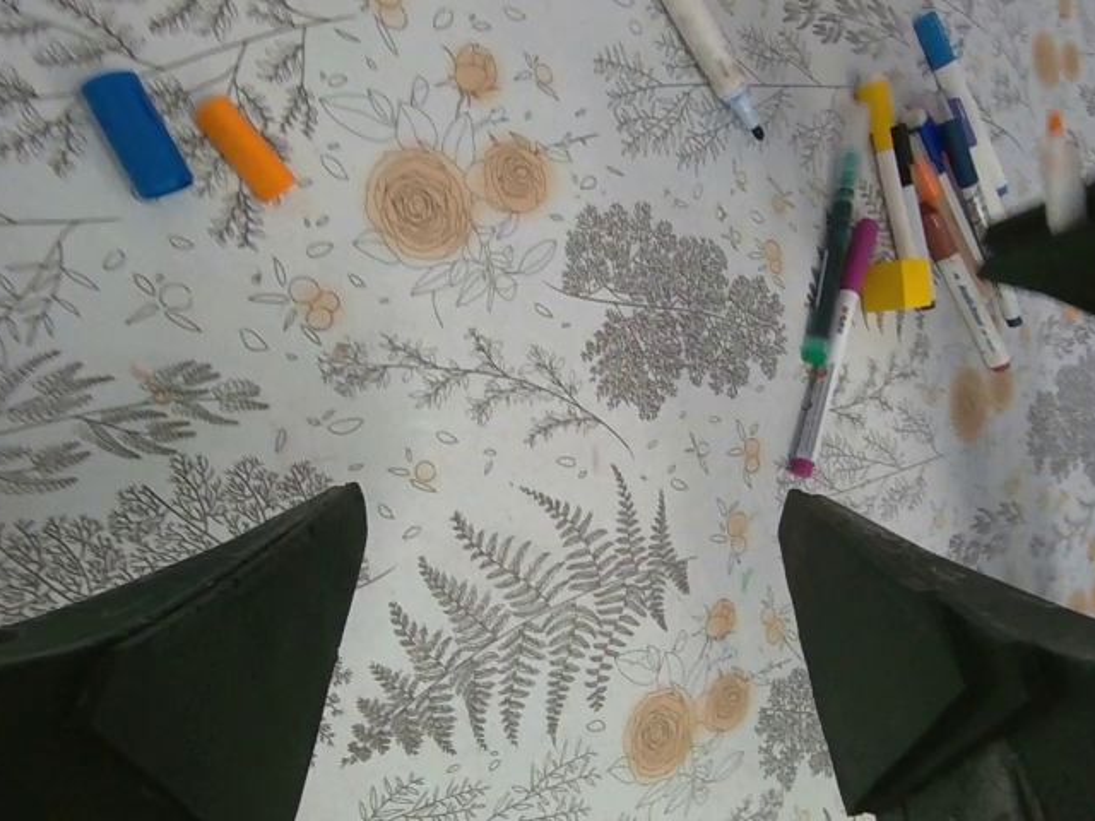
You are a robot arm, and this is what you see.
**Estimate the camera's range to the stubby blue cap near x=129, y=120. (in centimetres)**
~19.6 cm

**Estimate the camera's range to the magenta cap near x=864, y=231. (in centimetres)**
~38.4 cm

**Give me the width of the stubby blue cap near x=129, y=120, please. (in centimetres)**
~1.5 cm

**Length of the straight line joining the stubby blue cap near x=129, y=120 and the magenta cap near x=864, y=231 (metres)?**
~0.329 m

